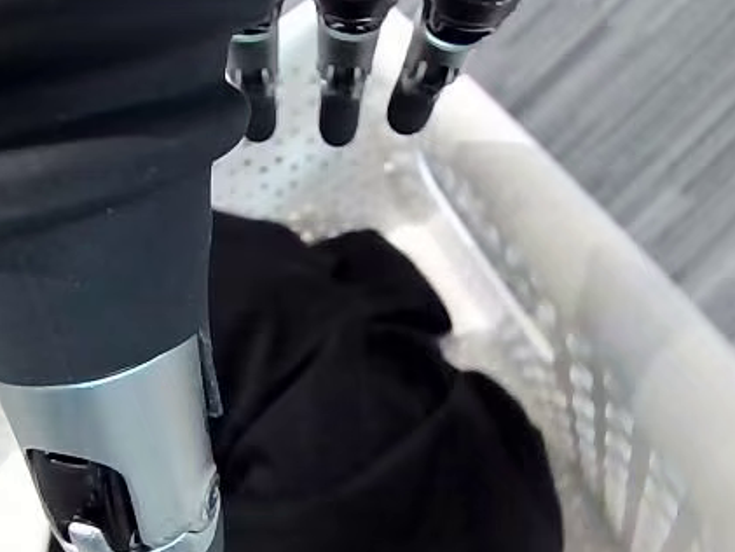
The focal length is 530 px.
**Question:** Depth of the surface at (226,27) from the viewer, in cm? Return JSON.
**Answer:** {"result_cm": 5.3}

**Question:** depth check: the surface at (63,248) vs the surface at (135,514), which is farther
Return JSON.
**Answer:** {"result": "surface at (135,514)"}

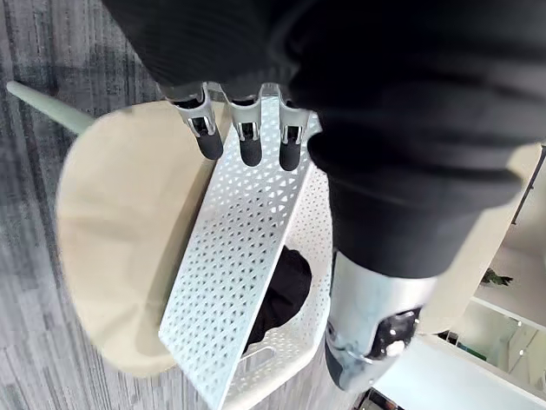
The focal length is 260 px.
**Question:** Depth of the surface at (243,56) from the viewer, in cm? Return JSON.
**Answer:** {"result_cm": 6.4}

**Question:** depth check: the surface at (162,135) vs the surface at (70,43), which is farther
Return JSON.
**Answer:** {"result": "surface at (70,43)"}

